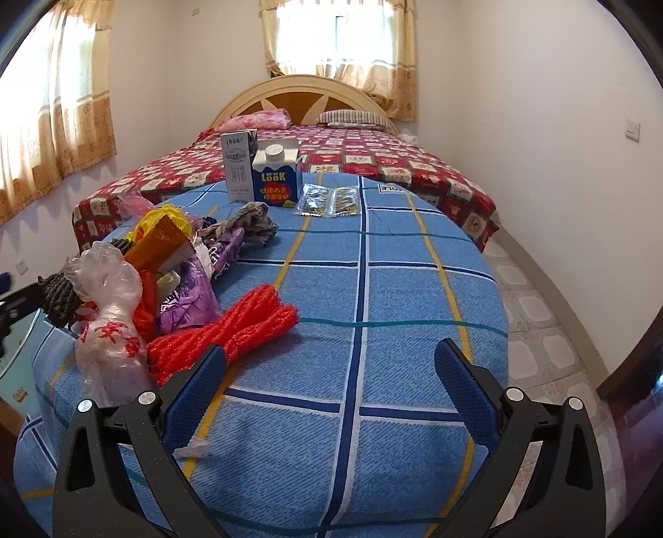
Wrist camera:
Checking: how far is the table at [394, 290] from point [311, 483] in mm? roughly 170 millimetres
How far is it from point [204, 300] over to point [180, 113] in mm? roughly 3085 millimetres
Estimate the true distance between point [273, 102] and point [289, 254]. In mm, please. roughly 2500 millimetres
